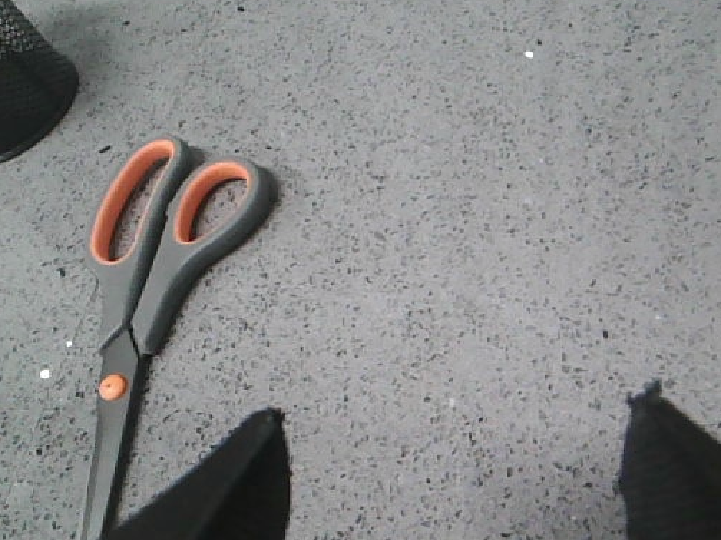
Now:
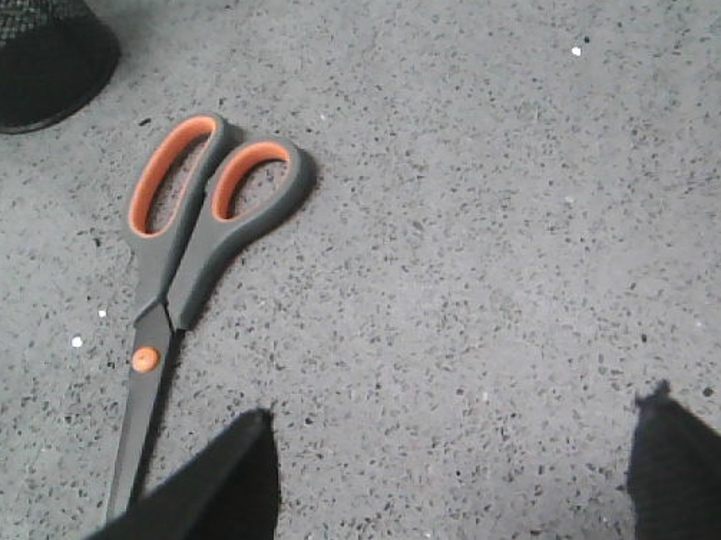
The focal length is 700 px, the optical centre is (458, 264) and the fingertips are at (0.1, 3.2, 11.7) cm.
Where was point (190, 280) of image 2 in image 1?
[154, 305]
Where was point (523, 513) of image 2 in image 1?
[494, 516]
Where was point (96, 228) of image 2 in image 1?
[60, 258]
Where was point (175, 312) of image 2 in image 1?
[141, 338]
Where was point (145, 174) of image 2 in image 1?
[106, 201]
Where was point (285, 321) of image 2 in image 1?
[252, 340]
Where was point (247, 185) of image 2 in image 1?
[208, 206]
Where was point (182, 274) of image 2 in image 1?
[147, 298]
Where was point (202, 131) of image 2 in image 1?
[162, 154]
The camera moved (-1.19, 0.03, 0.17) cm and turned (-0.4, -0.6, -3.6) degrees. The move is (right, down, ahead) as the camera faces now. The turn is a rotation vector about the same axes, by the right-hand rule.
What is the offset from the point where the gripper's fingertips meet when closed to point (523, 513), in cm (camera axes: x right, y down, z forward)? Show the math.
Match in image 1: (494, 516)
Lens distortion: small
Without the rotation = (494, 516) rotated by (0.4, 0.6, 3.6) degrees = (486, 513)
Shift in x = 486 - 523 = -37 px
Pixels from centre = 486 - 458 = 28 px
Depth = (focal length * move right - pixels from centre * move ahead) / shift = (700 * (-1.19) - 28 * 0.17) / (-37) = (-833 - 4.76) / (-37) = -837.76 / (-37) = 22.6 cm
Right of the camera = (x - centre x) * depth / focal length = (523 - 458) * 22.6 / 700 = 2.1 cm
Down from the camera = (y - centre y) * depth / focal length = (513 - 264) * 22.6 / 700 = 8.0 cm
Offset = (right, down, depth) - fingertips = (2.1, 8.0, 22.6) - (0.1, 3.2, 11.7) = (2.0, 4.8, 10.9) cm
Is that point where the fingertips would close? no
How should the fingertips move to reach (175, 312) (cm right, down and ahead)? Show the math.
Match in image 1: (141, 338)
Lens distortion: small
Without the rotation = (141, 338) rotated by (0.4, 0.6, 3.6) degrees = (146, 313)
Shift in x = 146 - 175 = -29 px
Pixels from centre = 146 - 458 = -312 px
Depth = (focal length * move right - pixels from centre * move ahead) / shift = (700 * (-1.19) - (-312) * 0.17) / (-29) = (-833 - (-53.04)) / (-29) = -779.96 / (-29) = 26.9 cm
Right of the camera = (x - centre x) * depth / focal length = (175 - 458) * 26.9 / 700 = -10.9 cm
Down from the camera = (y - centre y) * depth / focal length = (312 - 264) * 26.9 / 700 = 1.8 cm
Offset = (right, down, depth) - fingertips = (-10.9, 1.8, 26.9) - (0.1, 3.2, 11.7) = (-11.0, -1.4, 15.2) cm
Is that point where the fingertips would close? no
